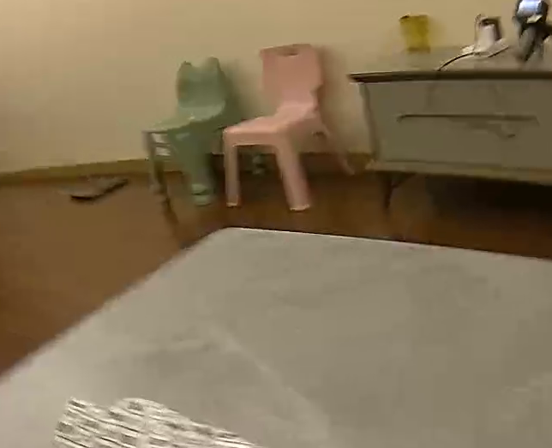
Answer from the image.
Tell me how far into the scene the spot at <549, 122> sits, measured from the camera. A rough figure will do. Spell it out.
one hundred forty-eight centimetres
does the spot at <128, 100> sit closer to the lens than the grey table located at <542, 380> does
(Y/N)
N
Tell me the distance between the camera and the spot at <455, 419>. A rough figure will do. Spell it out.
forty-four centimetres
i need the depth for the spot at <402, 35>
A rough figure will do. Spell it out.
one hundred ninety-nine centimetres
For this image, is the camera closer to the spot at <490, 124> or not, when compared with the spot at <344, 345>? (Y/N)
N
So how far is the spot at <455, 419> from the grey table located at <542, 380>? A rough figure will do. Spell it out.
eight centimetres
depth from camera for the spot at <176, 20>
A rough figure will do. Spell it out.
two hundred fifty-six centimetres
